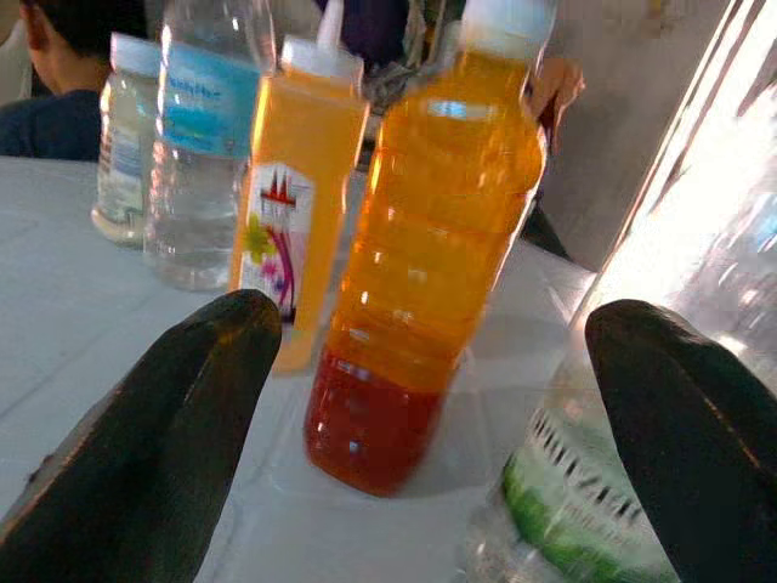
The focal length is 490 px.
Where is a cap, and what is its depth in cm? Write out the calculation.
Position in the image: (136, 55)
Opposite edges: (130, 72), (139, 39)
Size in the image = √((139 − 130)² + (72 − 39)²) = 34 px
Physical size ≈ 2.2 cm
Depth = focal length × physical size ÷ size in the image = 490 × 2.2 ÷ 34 = 31.7 cm
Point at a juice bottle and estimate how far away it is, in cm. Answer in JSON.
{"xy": [459, 152], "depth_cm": 16.0}
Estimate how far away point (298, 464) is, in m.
0.224
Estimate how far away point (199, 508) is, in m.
0.069
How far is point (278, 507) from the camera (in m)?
0.200
